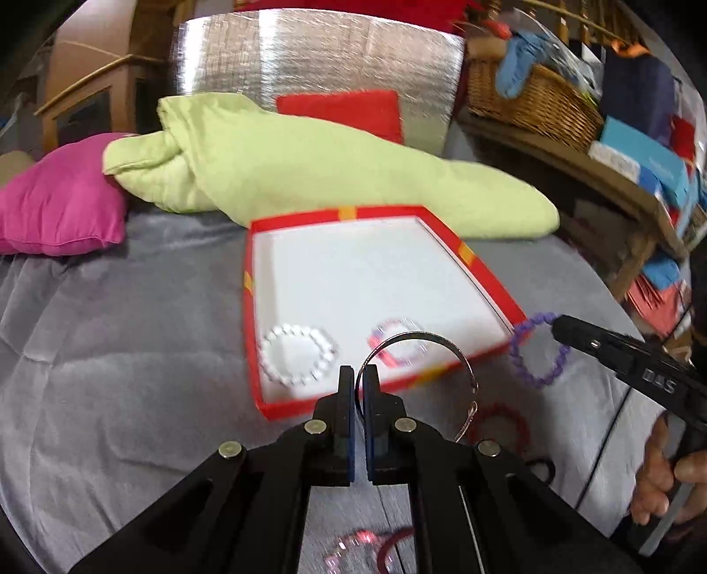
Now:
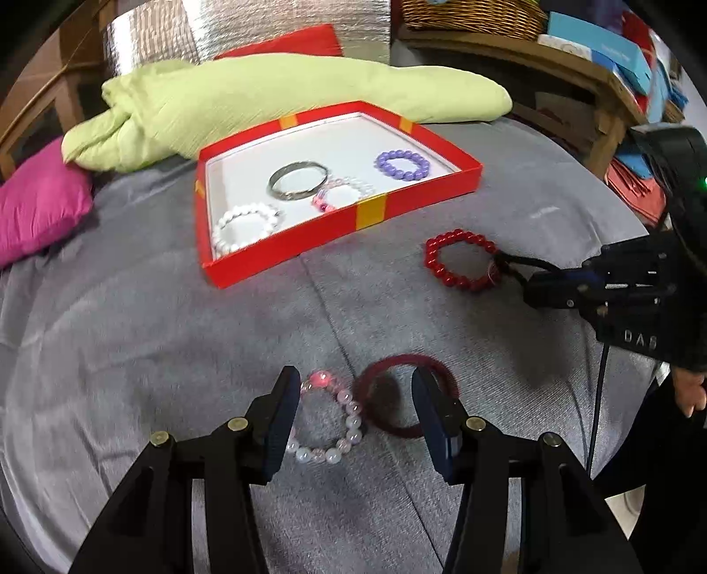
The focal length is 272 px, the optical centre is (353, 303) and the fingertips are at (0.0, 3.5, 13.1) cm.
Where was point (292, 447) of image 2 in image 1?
out of view
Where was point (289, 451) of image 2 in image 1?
out of view
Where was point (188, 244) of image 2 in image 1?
[232, 350]
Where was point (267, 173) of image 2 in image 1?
[321, 277]
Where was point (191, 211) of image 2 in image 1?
[236, 302]
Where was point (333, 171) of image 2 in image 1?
[391, 303]
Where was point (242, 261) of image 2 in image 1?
[299, 408]
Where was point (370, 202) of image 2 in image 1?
[430, 373]
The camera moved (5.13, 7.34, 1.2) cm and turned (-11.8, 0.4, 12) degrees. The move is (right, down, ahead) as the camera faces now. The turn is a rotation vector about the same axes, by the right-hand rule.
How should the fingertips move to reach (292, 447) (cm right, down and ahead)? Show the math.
In image 1: out of view, so can't triangulate
Depth ≈ 12.2 cm
Right of the camera ≈ -3.1 cm
Down from the camera ≈ 7.3 cm
From the fingertips = (right, down, depth) - fingertips = (-3.1, 7.3, 12.2) - (0.0, 3.5, 13.1) = (-3.1, 3.8, -0.9) cm
Would closing now pinch that exact spot? no
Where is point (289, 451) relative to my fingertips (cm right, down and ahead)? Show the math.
In image 1: out of view, so can't triangulate
Depth ≈ 12.1 cm
Right of the camera ≈ -3.3 cm
Down from the camera ≈ 7.6 cm
From the fingertips = (right, down, depth) - fingertips = (-3.3, 7.6, 12.1) - (0.0, 3.5, 13.1) = (-3.3, 4.1, -1.0) cm
Would closing now pinch that exact spot? no
